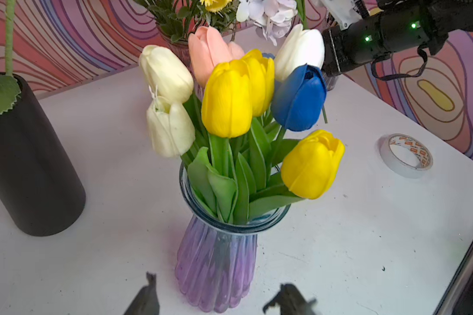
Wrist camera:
[request] Which border of the image, right or left, is nearer to the tape roll at column 406, row 156?
[reply] Right
[request] Filling the blank in 'the tape roll at column 406, row 156 is to the ___ of the black vase at column 14, row 144', which word makes it true, left or right?
[reply] Right
[request] Centered and lined up on top of the yellow tulip at column 311, row 161, would the tape roll at column 406, row 156 extend past both ends of it?
[reply] Yes
[request] Which would a lidar pulse from the camera bounce back from later: the yellow tulip at column 311, row 161 or the tape roll at column 406, row 156?
[reply] The tape roll
[request] Which side of the black vase at column 14, row 144, left or right from the camera's view, can a gripper come in from sideways with no risk of bumping the yellow tulip at column 311, row 161?
[reply] Left
[request] Should I tell someone to clear more table space for the tape roll at column 406, row 156 than for the yellow tulip at column 311, row 161?
[reply] Yes
